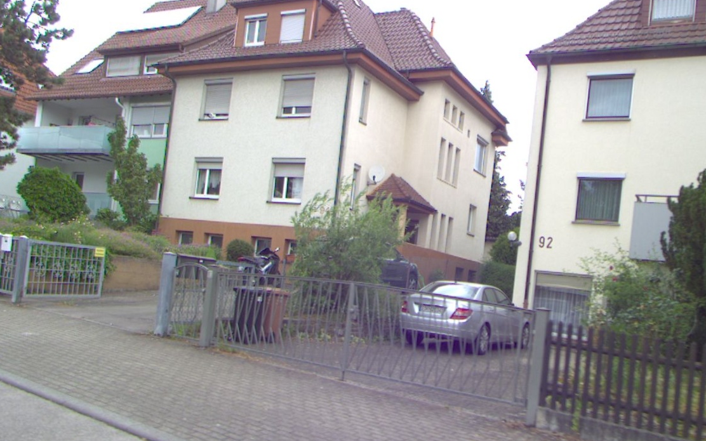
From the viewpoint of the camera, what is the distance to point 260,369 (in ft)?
27.3

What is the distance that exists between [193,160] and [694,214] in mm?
19159

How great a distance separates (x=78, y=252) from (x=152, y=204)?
1272 centimetres

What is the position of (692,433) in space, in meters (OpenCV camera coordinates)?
(3.34, 2.01, 5.75)

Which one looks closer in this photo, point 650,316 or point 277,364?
point 277,364

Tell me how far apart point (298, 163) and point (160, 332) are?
41.6 ft

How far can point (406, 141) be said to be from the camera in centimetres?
2436

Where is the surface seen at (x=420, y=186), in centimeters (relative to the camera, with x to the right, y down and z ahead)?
(259, -124, 2379)

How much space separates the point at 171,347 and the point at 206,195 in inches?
617

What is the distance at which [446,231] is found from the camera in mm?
24826

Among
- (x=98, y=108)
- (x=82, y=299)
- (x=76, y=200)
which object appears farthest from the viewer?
(x=98, y=108)

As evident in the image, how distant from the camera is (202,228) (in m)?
24.0

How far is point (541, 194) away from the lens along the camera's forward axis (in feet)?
57.1

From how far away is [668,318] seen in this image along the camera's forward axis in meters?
9.19

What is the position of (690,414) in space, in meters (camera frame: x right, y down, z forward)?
(3.25, 1.79, 5.67)

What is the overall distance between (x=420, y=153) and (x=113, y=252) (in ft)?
39.4

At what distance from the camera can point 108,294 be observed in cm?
1566

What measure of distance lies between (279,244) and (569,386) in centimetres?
1622

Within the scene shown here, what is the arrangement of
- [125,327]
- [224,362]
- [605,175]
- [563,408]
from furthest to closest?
[605,175]
[125,327]
[224,362]
[563,408]

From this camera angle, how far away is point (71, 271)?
13735 millimetres

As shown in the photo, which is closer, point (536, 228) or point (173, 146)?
point (536, 228)

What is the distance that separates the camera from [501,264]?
2255 cm

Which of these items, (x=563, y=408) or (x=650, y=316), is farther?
(x=650, y=316)
